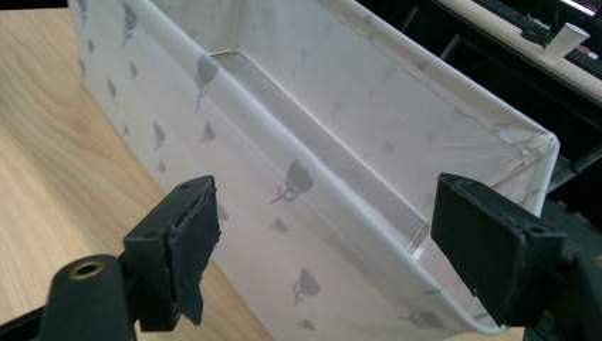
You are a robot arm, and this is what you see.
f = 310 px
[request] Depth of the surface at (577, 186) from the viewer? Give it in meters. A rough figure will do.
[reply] 1.79 meters.
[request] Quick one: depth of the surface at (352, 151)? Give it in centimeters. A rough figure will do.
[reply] 49 centimeters.
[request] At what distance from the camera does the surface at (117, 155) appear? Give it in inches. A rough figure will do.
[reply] 14 inches.
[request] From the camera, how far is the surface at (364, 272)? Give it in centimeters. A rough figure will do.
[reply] 17 centimeters.
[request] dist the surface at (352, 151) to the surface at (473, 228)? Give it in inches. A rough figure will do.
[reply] 16 inches.
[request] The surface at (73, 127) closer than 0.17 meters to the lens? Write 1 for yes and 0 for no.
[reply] 0
